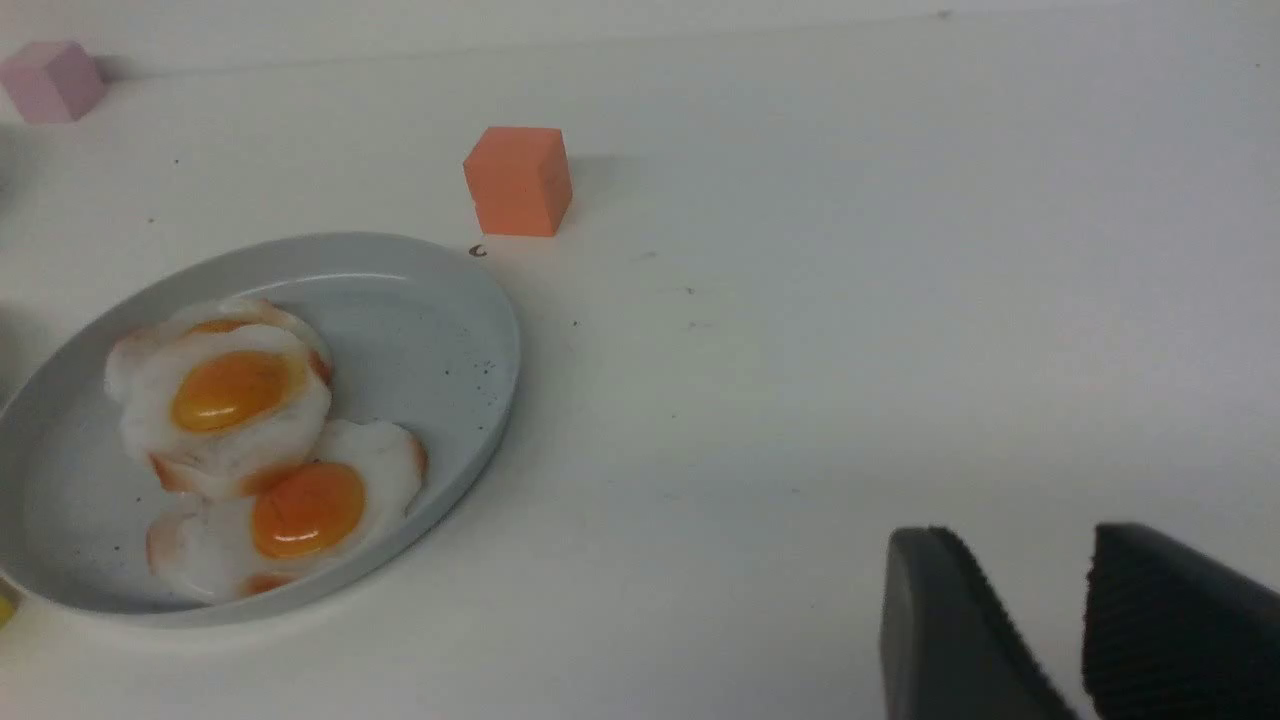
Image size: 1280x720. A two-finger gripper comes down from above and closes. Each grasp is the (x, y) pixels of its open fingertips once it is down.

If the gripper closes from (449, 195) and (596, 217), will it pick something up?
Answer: Yes

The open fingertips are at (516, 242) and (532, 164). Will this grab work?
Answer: Yes

